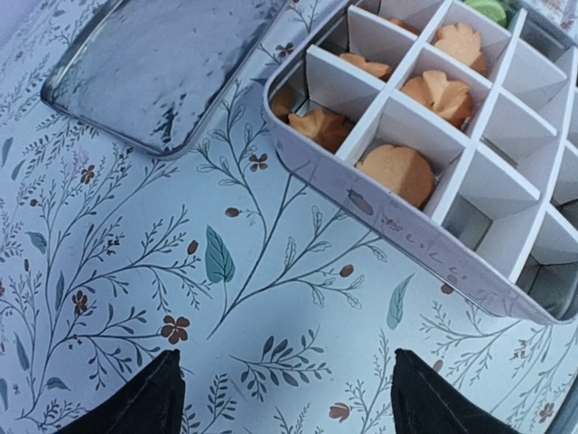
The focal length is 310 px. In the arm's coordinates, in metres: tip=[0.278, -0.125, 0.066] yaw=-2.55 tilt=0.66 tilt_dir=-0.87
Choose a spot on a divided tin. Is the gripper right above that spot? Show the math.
Divided tin: pixel (494, 231)
Where the gripper would land: (297, 334)
Error right in the image ≈ 0.111 m
Error up in the image ≈ 0.051 m
Image right, in the arm's axes = (cos(yaw), sin(yaw)) = (cos(-2.55), sin(-2.55)) = (-0.830, -0.558)
Image up, in the arm's axes = (-sin(yaw), cos(yaw)) = (0.558, -0.830)
Move = error right · image right + error up · image up = 0.111 · (-0.830, -0.558) + 0.051 · (0.558, -0.830) = (-0.064, -0.104) m
Goal = tip + move = (0.278, -0.125) + (-0.064, -0.104) = (0.214, -0.229) m
Distance to move = √((-0.064)² + (-0.104)²) = 0.122 m
Lined up (within 0.02 m)? 0.122 ≥ 0.02, so no
